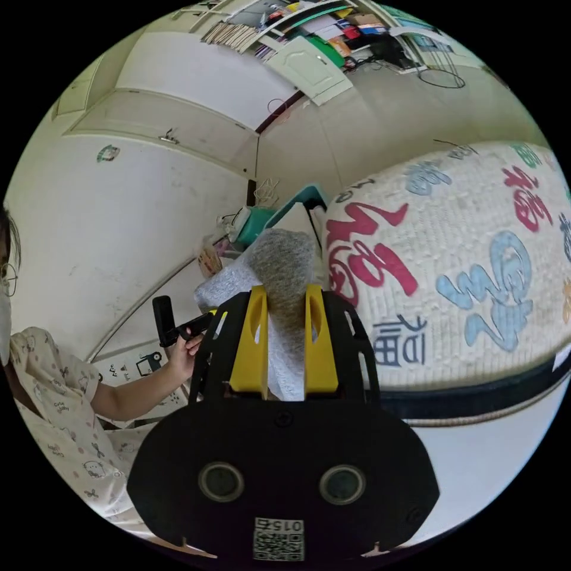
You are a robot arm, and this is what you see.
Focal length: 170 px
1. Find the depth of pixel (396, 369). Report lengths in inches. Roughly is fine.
9 in
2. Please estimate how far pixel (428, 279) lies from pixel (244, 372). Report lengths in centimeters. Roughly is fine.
29 cm
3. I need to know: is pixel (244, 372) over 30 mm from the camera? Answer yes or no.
yes
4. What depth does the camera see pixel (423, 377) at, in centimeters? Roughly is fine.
20 cm
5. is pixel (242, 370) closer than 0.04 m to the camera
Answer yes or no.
no
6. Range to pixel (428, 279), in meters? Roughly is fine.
0.21 m
